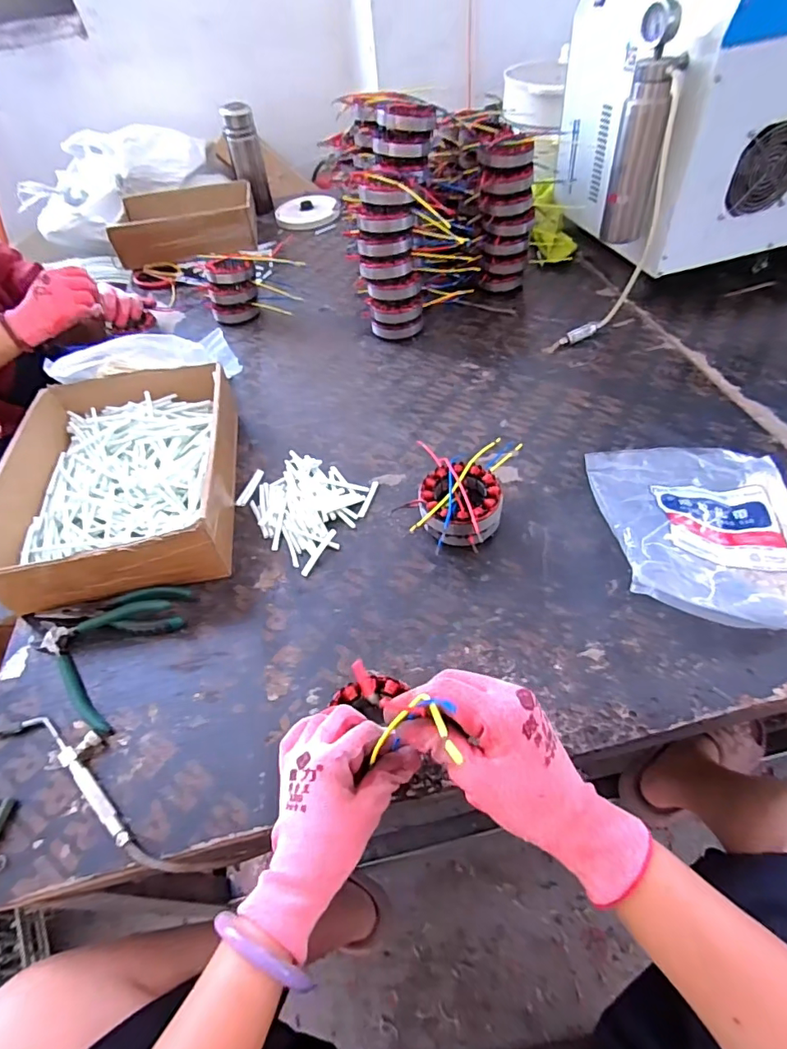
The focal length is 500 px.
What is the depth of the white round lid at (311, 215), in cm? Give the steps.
Endpoints: (275, 218), (339, 207)
Physical size ~ 16.5 cm
Size in the image = sqrt((339 - 275)**2 + (218 - 207)**2) = 65 px
Depth = focal length * physical size / size in the image = 500 * 16.5 / 65 = 126.9 cm
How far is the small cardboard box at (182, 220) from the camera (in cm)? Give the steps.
Endpoints: (108, 238), (255, 212)
Physical size ~ 34.5 cm
Size in the image = sqrt((255 - 108)**2 + (238 - 212)**2) = 149 px
Depth = focal length * physical size / size in the image = 500 * 34.5 / 149 = 115.8 cm
